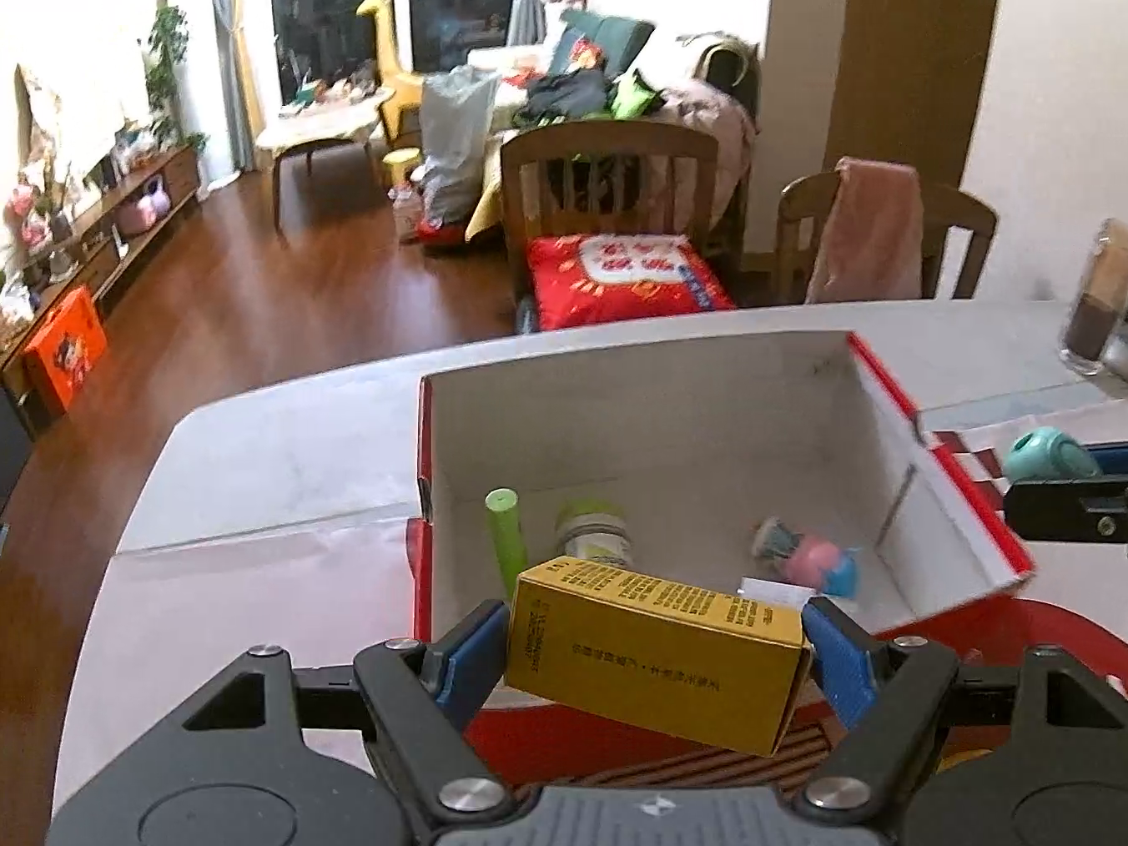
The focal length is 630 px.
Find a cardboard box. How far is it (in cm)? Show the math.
Pixel: (697, 663)
Opposite edges: (512, 618), (799, 689)
Size in pixels = √((799 − 512)² + (689 − 618)²) = 296 px
Physical size ≈ 6.8 cm
Depth = focal length × physical size ÷ size in pixels = 630 × 6.8 ÷ 296 = 14.5 cm
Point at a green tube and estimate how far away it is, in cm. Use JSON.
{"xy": [502, 501], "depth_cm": 31.1}
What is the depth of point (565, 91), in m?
1.881
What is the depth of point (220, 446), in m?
0.446
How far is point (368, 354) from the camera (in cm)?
184.0
